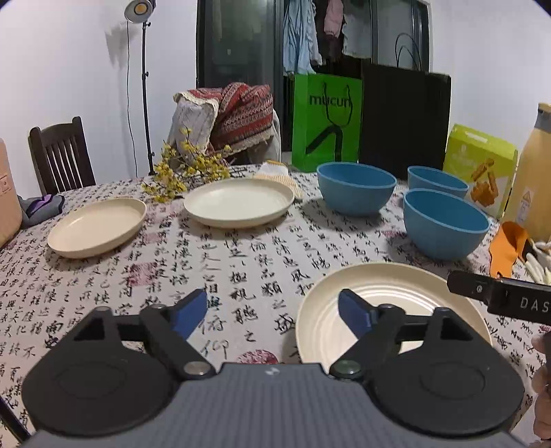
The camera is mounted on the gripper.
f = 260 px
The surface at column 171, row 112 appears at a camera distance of 166.3 centimeters.
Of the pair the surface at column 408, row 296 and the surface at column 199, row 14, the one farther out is the surface at column 199, row 14.
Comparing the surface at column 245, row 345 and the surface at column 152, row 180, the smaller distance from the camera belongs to the surface at column 245, row 345.
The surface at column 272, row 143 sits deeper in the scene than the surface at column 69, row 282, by 103.2 centimeters.
